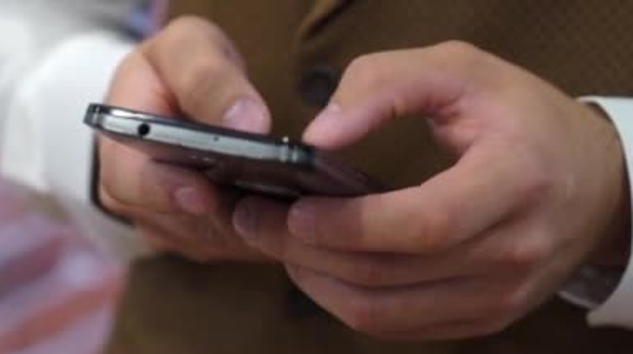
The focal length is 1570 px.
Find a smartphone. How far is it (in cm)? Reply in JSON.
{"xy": [234, 156], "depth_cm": 43.9}
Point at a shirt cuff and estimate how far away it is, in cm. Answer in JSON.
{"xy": [65, 134], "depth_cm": 68.0}
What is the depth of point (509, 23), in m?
0.562
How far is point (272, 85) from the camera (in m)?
0.603
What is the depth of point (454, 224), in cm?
47.9
